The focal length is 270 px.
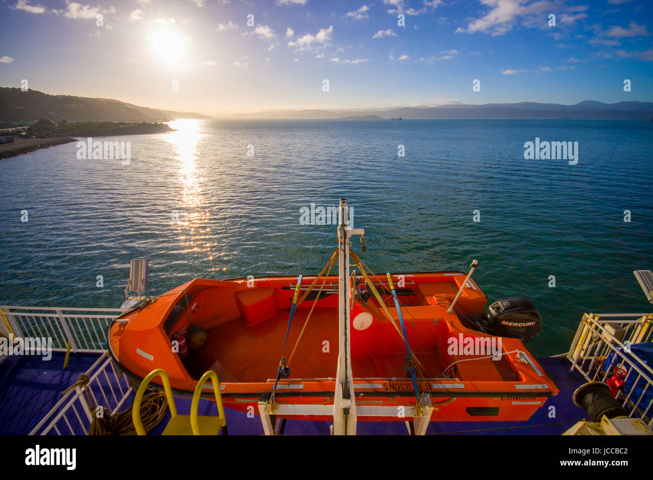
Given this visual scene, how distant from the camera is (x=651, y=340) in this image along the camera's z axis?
24.6ft

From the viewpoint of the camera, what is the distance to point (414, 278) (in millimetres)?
7645

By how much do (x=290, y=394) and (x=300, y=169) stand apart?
33.2m

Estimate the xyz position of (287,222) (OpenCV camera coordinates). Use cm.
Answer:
(-269, -123, 1877)

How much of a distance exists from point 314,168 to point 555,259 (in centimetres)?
2763

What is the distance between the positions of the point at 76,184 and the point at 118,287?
26.5m

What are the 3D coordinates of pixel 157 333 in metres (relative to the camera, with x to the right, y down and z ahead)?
(-3.11, 1.72, 5.02)

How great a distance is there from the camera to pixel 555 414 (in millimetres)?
5293

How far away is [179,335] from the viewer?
558 cm

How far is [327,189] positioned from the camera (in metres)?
25.8

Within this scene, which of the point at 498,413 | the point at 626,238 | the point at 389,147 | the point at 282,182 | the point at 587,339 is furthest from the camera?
the point at 389,147

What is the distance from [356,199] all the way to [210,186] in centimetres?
1667

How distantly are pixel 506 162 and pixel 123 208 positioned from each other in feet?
145

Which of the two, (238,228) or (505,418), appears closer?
(505,418)

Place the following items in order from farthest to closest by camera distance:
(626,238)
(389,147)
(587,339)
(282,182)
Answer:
(389,147) > (282,182) > (626,238) > (587,339)

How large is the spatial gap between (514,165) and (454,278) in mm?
35337

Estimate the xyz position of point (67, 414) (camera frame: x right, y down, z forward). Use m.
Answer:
(-5.12, 3.45, 5.37)

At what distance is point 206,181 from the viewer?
104 ft

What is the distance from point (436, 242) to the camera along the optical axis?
15672mm

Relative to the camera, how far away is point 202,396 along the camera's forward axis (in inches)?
183

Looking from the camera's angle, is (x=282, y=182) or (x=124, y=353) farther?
(x=282, y=182)

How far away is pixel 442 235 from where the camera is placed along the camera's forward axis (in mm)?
16344
